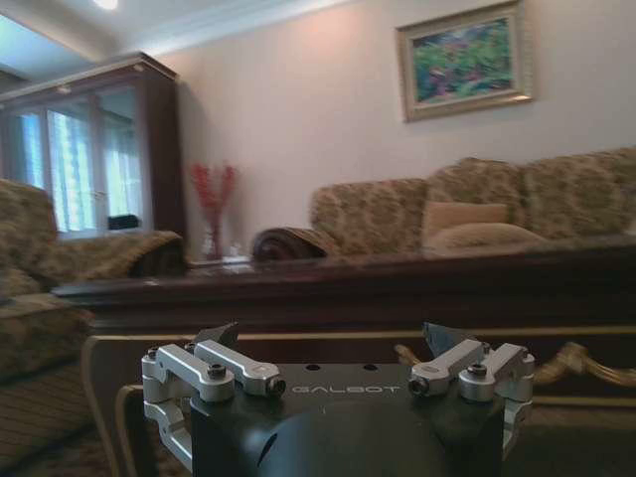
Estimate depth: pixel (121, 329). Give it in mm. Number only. 712
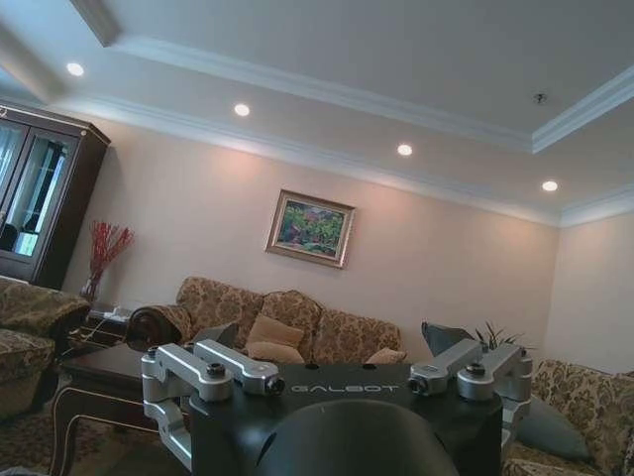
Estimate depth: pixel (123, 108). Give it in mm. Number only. 3896
